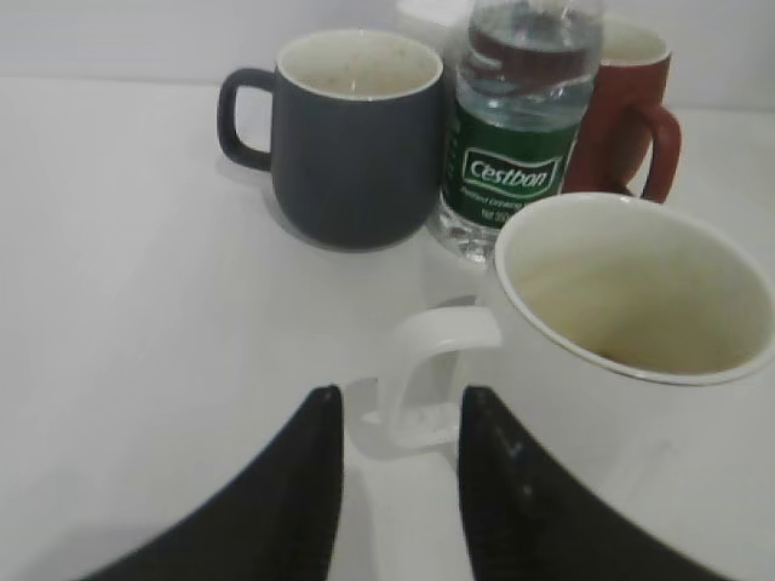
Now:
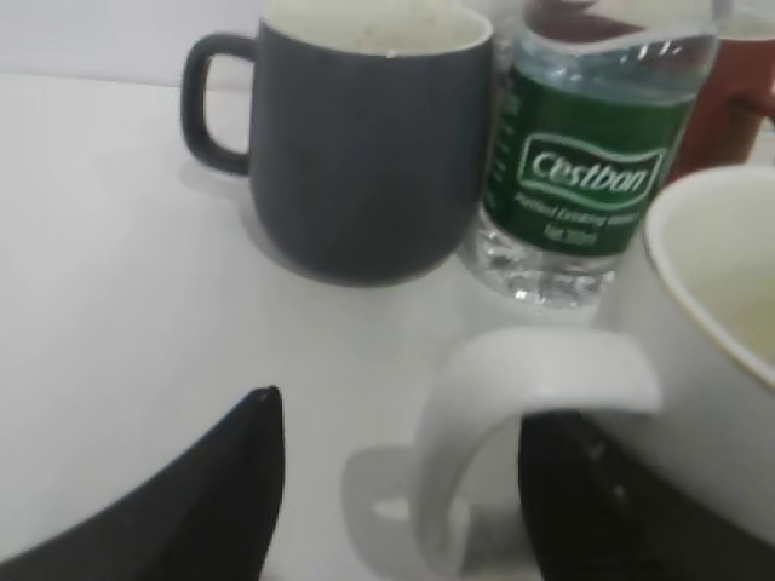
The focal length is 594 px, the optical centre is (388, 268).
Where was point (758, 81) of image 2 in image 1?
[648, 93]
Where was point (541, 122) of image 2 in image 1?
[474, 141]
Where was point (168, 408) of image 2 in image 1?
[233, 339]
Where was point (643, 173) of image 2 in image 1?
[544, 174]
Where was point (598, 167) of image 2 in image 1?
[513, 171]
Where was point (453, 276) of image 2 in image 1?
[422, 243]
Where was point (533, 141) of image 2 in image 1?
[470, 152]
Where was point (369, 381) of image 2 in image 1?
[362, 319]
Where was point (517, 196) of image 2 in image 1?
[462, 189]
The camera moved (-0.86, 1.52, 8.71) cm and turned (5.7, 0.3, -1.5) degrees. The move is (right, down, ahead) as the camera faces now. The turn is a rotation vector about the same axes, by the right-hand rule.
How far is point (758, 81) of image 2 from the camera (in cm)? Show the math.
In image 1: (648, 93)
Lens distortion: small
Without the rotation = (648, 93) rotated by (-5.7, -0.3, 1.5) degrees = (642, 162)
Shift in x = 642 - 758 = -116 px
Pixels from centre = 642 - 388 = 254 px
Depth = (focal length * move right - pixels from centre * move ahead) / shift = (594 * (-0.86) - 254 * 8.71) / (-116) = (-510.84 - 2212.34) / (-116) = -2723.18 / (-116) = 23.5 cm
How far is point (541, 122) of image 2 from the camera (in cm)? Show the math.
In image 1: (474, 141)
Lens distortion: small
Without the rotation = (474, 141) rotated by (-5.7, -0.3, 1.5) degrees = (472, 204)
Shift in y = 204 - 122 = 82 px
Pixels from centre = 204 - 268 = -64 px
Depth = (focal length * move down - pixels from centre * move ahead) / shift = (594 * 1.52 - (-64) * 8.71) / 82 = (902.88 - (-557.44)) / 82 = 1460.32 / 82 = 17.8 cm
